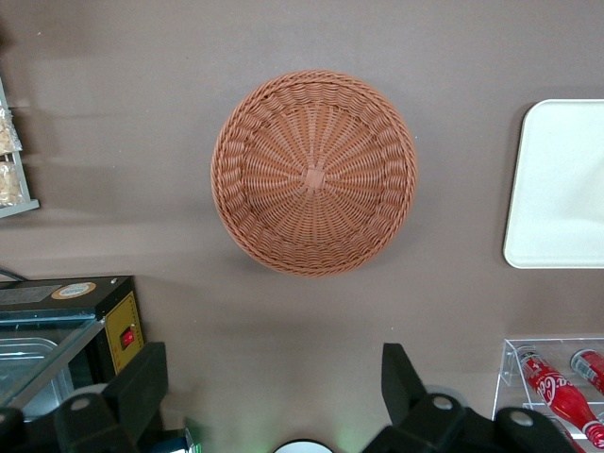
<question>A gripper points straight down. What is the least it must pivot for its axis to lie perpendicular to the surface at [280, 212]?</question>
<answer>roughly 3 degrees</answer>
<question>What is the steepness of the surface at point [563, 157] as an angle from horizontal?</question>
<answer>roughly 1 degree</answer>
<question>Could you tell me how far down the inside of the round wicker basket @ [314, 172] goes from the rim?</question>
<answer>roughly 0.044 metres</answer>
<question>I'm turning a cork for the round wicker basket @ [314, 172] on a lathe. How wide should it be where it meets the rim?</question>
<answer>roughly 0.274 metres</answer>
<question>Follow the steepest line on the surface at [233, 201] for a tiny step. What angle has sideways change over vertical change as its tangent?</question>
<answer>roughly 30 degrees</answer>
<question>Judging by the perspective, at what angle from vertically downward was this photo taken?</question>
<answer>roughly 15 degrees</answer>
